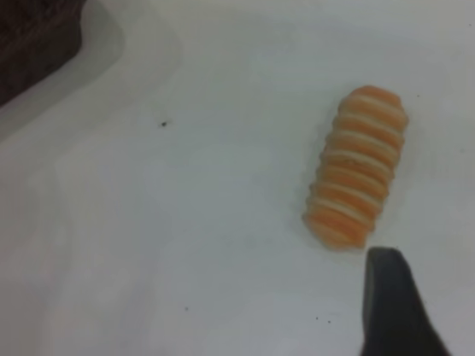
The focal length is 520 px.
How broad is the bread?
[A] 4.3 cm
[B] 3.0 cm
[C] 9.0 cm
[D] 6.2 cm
D

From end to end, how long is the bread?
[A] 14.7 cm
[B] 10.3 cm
A

